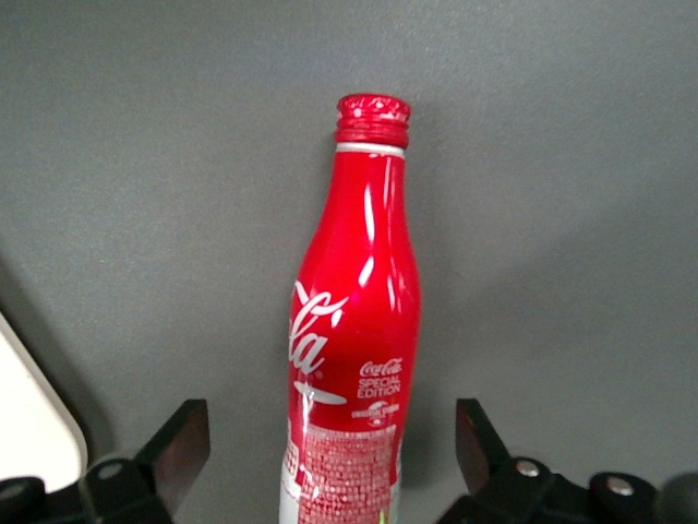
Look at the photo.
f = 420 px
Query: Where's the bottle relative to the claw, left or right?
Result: The answer is right.
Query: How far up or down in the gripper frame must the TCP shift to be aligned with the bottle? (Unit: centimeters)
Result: Target offset 4.2 centimeters up.
